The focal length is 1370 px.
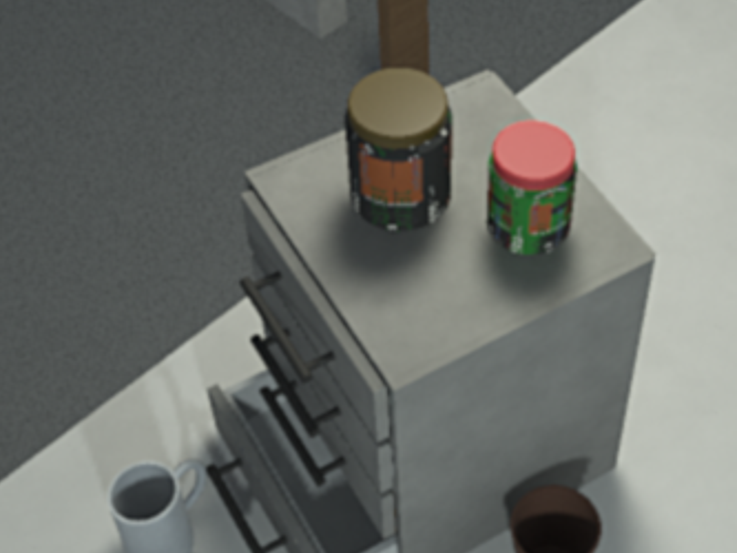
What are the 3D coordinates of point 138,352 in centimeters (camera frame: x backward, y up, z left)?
(-261.7, -14.0, 42.5)

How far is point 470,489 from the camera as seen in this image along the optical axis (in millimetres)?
1293

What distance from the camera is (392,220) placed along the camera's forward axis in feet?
3.842

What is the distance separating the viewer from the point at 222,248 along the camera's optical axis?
9.055ft

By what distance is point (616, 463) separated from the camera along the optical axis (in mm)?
1435

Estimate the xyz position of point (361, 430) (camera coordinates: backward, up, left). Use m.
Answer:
(-1.195, -0.132, 0.005)

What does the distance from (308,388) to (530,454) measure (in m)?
0.220

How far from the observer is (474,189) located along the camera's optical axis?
1215 mm

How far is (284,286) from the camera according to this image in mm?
1233

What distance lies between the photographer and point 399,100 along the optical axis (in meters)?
1.119

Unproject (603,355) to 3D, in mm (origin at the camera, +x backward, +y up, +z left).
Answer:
(-1238, -72, -213)

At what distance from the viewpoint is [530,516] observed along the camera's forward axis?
1.343m

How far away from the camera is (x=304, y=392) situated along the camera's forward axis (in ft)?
4.426
